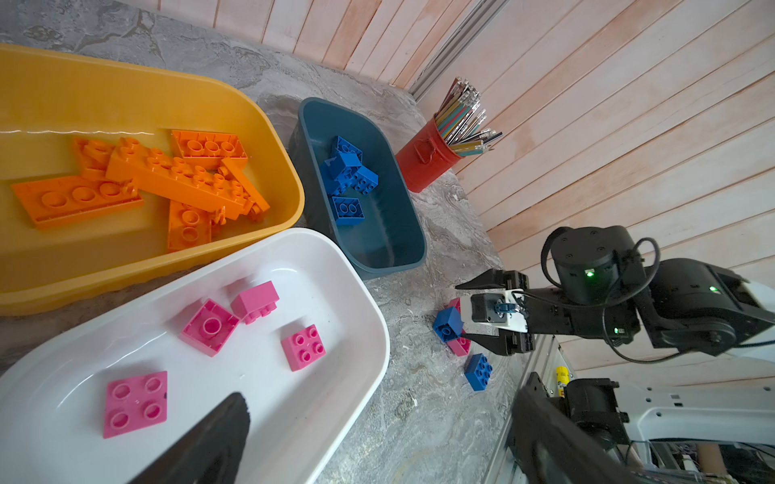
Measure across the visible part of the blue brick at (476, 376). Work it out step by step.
Actual size ≈ 5.1 cm
Opposite edges: (472, 387), (485, 357)
Size in the image = √((485 - 472)² + (387 - 357)²) = 33 px
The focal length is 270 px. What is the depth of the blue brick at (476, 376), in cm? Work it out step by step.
Depth = focal length × actual size / size in the image = 270 × 5.1 / 33 = 41.7 cm
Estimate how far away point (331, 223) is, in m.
0.298
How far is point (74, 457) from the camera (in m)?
0.169
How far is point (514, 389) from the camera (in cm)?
52.3
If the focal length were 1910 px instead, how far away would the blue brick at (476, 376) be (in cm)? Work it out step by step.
Depth = focal length × actual size / size in the image = 1910 × 5.1 / 33 = 295.2 cm
